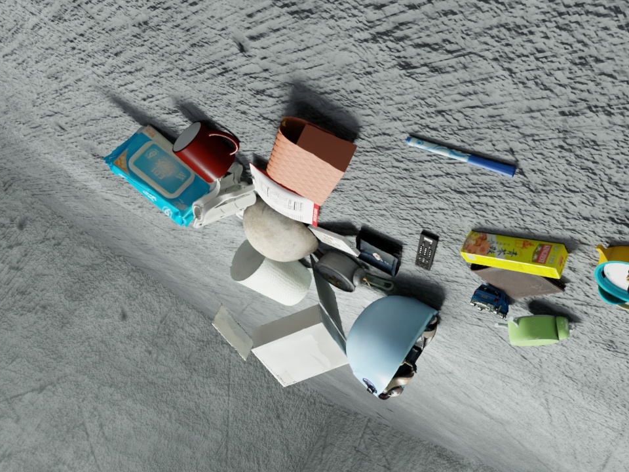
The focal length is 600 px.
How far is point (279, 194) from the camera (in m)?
1.09
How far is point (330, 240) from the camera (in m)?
1.17
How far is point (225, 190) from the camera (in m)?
1.25
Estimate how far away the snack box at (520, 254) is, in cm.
85.9
